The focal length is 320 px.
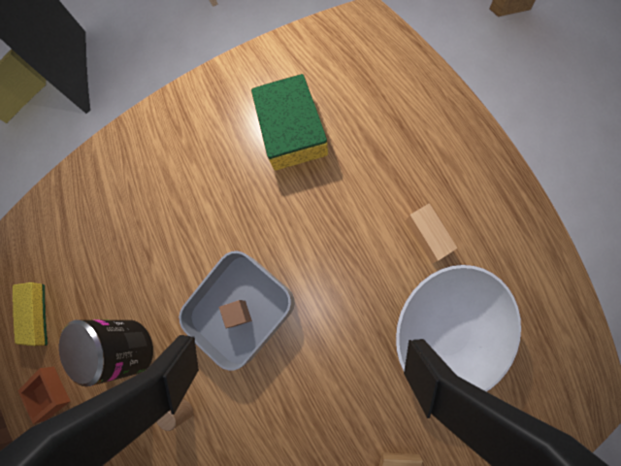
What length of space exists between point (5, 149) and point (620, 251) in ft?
11.133

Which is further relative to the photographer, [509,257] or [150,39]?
[150,39]

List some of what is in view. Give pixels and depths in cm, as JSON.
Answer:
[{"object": "block", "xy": [431, 233], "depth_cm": 34.1}, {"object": "cube", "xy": [235, 314], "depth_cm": 33.7}, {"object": "tray", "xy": [229, 288], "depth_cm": 37.0}, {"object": "can", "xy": [104, 350], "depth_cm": 26.5}, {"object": "cylinder", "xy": [177, 418], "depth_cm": 29.8}, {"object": "sponge", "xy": [289, 122], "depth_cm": 37.1}]

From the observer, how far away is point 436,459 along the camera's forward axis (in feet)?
0.988

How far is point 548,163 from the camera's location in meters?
1.017

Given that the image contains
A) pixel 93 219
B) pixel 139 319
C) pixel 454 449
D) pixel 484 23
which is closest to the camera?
pixel 454 449

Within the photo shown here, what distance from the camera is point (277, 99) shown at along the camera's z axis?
381 mm

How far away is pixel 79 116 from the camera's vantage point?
1.292 meters

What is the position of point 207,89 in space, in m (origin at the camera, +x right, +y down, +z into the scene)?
(-0.161, -0.223, 0.445)

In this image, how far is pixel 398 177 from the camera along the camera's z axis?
38.5 cm

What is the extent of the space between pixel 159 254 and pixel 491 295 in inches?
16.35

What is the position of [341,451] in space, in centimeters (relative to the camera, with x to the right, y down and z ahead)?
(3.6, 26.0, 31.6)

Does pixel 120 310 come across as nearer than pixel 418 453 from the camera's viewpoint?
No

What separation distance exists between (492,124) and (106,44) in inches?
81.40

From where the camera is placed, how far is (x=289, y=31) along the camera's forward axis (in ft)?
1.510

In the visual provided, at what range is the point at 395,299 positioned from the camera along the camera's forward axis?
1.158ft

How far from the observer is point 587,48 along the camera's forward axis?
114.2 centimetres

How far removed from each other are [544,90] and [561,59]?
34.4 cm
